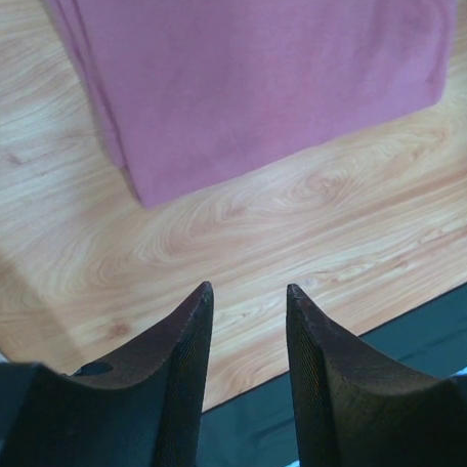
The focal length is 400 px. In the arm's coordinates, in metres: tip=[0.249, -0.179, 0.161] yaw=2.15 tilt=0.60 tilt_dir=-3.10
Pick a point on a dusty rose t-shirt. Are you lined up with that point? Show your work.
Dusty rose t-shirt: pixel (211, 84)
Where the gripper would land, going straight down: (180, 197)
Offset right in the image ≈ 0.024 m
Offset up in the image ≈ 0.075 m
Image right, in the arm's axes = (cos(yaw), sin(yaw)) = (cos(2.15), sin(2.15)) = (-0.547, 0.837)
Image up, in the arm's axes = (-sin(yaw), cos(yaw)) = (-0.837, -0.547)
Move = offset right × image right + offset up × image up = 0.024 × (-0.547, 0.837) + 0.075 × (-0.837, -0.547) = (-0.076, -0.021) m
Target = tip + move = (0.249, -0.179) + (-0.076, -0.021) = (0.173, -0.200) m
Distance to move = √((-0.076)² + (-0.021)²) = 0.079 m
Lined up (within 0.02 m)? 0.079 ≥ 0.02, so no
